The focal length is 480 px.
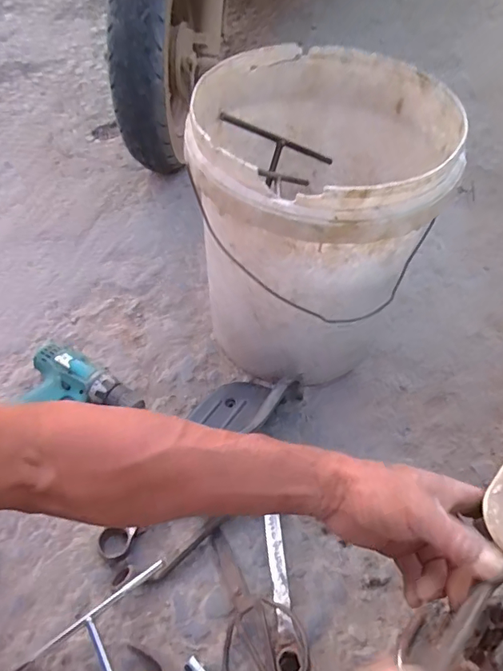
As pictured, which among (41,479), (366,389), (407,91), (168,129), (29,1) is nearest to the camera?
(41,479)

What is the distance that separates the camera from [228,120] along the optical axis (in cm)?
62.6

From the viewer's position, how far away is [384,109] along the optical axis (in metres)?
0.652

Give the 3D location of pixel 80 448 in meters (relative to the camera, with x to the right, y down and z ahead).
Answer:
(-0.123, 0.081, 0.341)

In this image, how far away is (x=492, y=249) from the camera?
95.0 centimetres

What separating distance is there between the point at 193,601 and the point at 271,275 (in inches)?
14.81

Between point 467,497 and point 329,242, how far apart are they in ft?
0.830

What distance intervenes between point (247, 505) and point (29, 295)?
0.614 metres

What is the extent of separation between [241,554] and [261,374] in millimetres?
252

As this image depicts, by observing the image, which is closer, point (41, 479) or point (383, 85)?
point (41, 479)

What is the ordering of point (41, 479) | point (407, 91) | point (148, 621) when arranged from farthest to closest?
1. point (407, 91)
2. point (148, 621)
3. point (41, 479)

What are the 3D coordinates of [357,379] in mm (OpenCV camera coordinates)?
(163, 67, 733)

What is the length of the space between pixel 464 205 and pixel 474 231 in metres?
0.088

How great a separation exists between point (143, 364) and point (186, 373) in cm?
6.8

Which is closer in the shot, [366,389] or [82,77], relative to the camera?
[366,389]

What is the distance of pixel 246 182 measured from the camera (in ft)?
1.496

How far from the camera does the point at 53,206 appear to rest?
0.966 meters

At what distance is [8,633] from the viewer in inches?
20.01

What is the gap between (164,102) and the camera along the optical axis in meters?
0.819

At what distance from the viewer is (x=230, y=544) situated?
579mm

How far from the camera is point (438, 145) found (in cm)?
57.5

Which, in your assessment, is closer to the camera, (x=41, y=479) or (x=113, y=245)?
(x=41, y=479)

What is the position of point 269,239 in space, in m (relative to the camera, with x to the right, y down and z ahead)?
(0.018, -0.099, 0.491)
